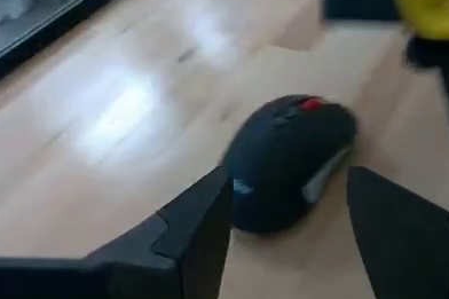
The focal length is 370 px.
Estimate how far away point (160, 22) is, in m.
0.417
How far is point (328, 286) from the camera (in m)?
0.183
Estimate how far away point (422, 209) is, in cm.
7.7
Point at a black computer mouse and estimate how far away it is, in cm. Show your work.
Position in the image: (291, 144)
Edges: (237, 228), (321, 98)
Span in the image = √((321 - 237)² + (228 - 98)²) = 155 px
True span ≈ 9.4 cm
Distance from the camera = focal length × true span / span in the image = 370 × 9.4 / 155 = 22.4 cm
